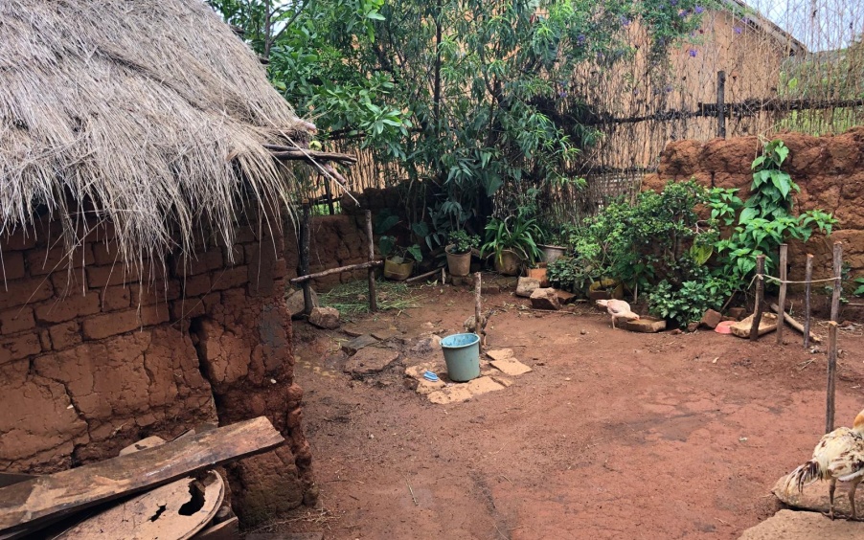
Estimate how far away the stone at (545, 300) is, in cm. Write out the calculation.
Edges: (529, 299), (559, 299)
Physical size ≈ 36.9 cm
Size in the image = 559 - 529 = 30 px
Focal length ≈ 620 px
Distance from the camera = focal length × physical size / size in the image = 620 × 36.9 / 30 = 762.6 cm
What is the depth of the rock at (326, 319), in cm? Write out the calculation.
Edges: (308, 319), (340, 319)
Physical size ≈ 38.4 cm
Size in the image = 340 - 308 = 32 px
Distance from the camera = focal length × physical size / size in the image = 620 × 38.4 / 32 = 744.0 cm
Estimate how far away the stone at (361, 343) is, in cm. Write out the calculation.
Edges: (343, 350), (373, 336)
Physical size ≈ 36.0 cm
Size in the image = √((373 - 343)² + (350 - 336)²) = 33 px
Distance from the camera = focal length × physical size / size in the image = 620 × 36.0 / 33 = 676.4 cm
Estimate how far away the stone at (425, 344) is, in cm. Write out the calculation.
Edges: (409, 349), (441, 339)
Physical size ≈ 35.6 cm
Size in the image = √((441 - 409)² + (349 - 339)²) = 34 px
Distance from the camera = focal length × physical size / size in the image = 620 × 35.6 / 34 = 649.2 cm
